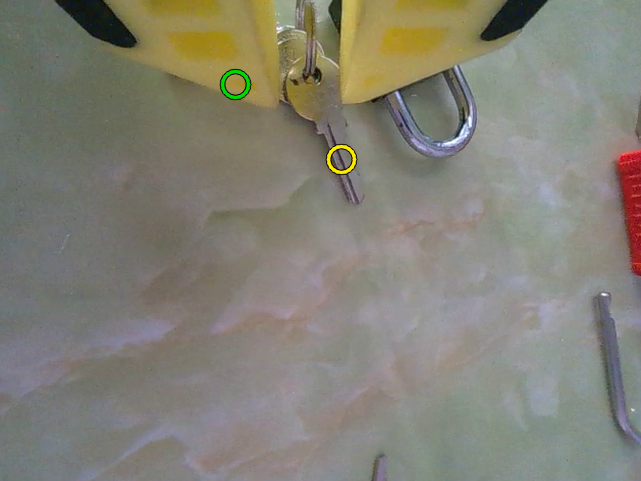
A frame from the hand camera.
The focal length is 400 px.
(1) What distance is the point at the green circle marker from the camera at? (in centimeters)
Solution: 7.5 cm
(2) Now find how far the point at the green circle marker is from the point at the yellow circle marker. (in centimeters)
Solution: 4.0 cm
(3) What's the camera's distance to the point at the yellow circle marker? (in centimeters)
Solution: 10.8 cm
